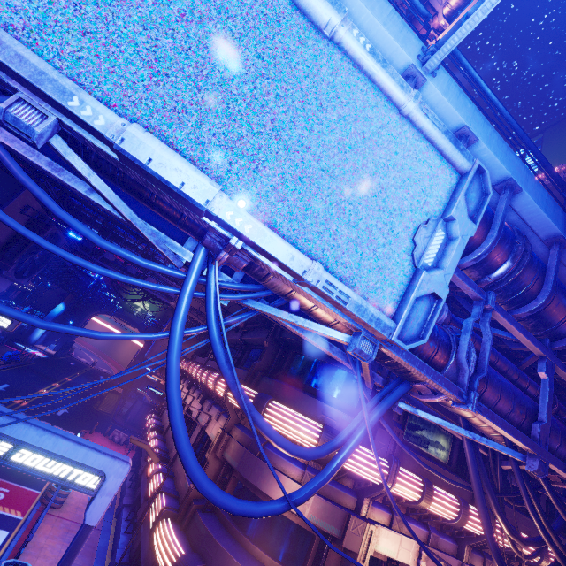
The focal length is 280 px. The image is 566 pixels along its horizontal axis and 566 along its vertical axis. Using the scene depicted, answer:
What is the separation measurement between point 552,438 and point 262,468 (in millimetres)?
7509

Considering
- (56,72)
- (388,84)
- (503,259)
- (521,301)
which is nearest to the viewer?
(56,72)

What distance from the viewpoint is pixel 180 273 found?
4.91 m

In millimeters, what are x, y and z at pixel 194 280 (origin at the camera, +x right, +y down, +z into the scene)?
(-1364, -34, 4344)

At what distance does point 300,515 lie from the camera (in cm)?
427

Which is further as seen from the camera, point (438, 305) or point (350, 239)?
point (438, 305)

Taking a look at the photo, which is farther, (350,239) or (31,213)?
(31,213)

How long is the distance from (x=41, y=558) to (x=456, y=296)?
18811 millimetres

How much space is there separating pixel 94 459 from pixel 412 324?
5728 millimetres

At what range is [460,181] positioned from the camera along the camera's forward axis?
425 centimetres

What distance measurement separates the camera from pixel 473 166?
420 centimetres

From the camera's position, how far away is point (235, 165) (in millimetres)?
3100

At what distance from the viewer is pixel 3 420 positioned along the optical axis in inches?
178

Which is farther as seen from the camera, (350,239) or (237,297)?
(237,297)

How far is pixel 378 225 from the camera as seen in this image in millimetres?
3752

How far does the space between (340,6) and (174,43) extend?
2.07 metres

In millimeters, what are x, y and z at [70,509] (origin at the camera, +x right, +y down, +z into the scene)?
(-11473, 12236, 15266)

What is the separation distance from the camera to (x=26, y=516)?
44.8ft

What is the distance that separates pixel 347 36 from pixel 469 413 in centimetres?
715

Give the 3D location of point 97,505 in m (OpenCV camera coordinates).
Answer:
(-3.16, 3.80, 4.83)

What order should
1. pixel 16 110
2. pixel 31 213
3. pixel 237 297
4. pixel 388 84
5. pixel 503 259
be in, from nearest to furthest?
pixel 16 110 < pixel 388 84 < pixel 237 297 < pixel 503 259 < pixel 31 213

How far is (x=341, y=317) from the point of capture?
423 centimetres

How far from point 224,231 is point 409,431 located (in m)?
10.9
